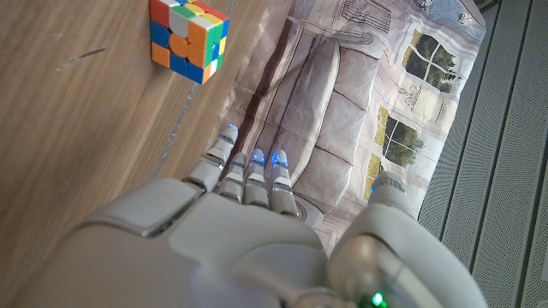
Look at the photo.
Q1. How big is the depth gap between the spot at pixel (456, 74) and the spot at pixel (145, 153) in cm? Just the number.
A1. 50.1

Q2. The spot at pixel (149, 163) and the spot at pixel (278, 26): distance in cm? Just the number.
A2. 60.0

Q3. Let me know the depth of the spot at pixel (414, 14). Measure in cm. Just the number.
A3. 75.4

